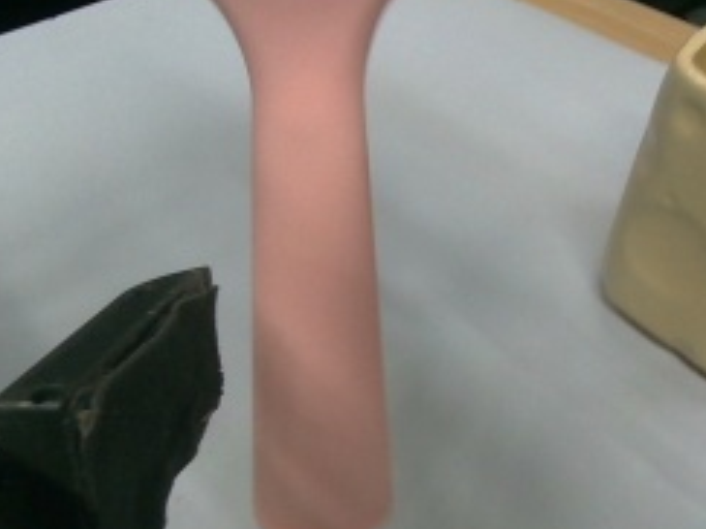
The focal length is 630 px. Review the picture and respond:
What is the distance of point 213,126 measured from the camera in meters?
0.356

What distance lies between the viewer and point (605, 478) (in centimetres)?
21.0

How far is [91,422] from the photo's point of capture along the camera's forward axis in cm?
6.5

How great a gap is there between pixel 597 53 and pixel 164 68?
0.883 ft

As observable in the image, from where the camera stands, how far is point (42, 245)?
302 mm

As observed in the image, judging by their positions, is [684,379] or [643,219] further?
[684,379]

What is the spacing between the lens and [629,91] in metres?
0.358

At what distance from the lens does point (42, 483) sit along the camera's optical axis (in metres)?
0.065

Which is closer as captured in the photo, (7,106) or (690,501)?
(690,501)

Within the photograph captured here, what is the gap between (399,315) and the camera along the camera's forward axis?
263 millimetres

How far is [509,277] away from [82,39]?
324mm

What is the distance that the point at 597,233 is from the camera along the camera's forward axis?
28.5 cm

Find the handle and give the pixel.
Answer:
(318,344)

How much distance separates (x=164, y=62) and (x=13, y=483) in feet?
1.231

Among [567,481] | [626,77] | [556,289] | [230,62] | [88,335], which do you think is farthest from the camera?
[230,62]

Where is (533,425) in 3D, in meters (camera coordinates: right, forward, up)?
(0.066, 0.225, -0.059)

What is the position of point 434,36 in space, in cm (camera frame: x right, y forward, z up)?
(5.4, 40.9, 14.8)

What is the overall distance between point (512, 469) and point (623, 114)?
22.4 cm
